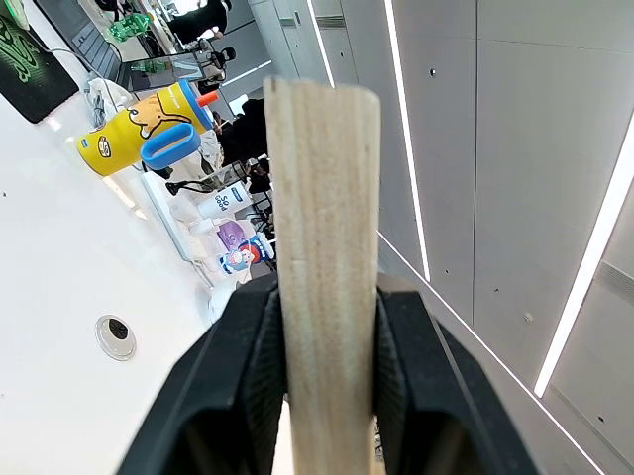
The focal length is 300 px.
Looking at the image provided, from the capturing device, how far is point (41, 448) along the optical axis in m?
0.22

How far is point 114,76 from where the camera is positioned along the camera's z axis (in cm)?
82.0

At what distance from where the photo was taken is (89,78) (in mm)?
673

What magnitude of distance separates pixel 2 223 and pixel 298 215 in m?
0.37

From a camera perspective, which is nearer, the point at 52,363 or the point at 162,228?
the point at 52,363

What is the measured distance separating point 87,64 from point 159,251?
49.9 cm

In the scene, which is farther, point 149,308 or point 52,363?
point 149,308

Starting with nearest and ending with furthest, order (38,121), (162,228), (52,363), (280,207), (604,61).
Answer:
(280,207)
(52,363)
(38,121)
(162,228)
(604,61)

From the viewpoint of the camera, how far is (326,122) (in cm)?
6.4

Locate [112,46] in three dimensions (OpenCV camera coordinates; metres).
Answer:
(-0.669, -0.677, 0.945)

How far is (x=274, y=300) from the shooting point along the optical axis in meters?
0.07

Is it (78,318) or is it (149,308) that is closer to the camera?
(78,318)

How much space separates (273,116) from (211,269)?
79.0 centimetres

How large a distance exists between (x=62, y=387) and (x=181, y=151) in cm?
36.7

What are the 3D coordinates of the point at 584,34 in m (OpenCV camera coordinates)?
(1.391, -1.202, 1.560)

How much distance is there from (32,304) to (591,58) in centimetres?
243.4

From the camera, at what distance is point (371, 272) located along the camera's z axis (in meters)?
0.07

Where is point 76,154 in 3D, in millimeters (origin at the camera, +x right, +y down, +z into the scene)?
(-392, -166, 476)

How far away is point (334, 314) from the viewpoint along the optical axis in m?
0.07

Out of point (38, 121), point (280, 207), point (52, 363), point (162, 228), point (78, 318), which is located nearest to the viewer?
point (280, 207)

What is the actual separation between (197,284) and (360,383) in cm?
66.2

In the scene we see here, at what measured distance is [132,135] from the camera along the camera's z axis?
48.7 cm

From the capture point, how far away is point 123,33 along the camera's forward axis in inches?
41.09
